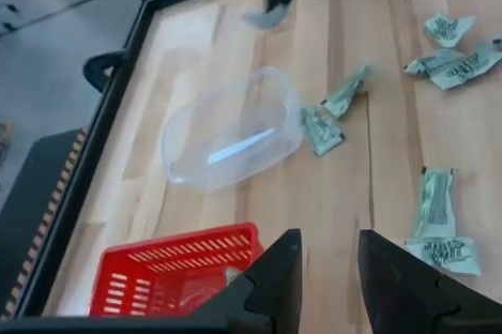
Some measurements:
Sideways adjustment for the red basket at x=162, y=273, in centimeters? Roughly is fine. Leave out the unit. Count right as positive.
-14
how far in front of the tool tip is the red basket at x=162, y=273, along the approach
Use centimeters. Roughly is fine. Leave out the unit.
18
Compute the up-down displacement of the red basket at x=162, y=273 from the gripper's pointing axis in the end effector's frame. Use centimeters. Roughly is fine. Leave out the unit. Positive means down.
+13
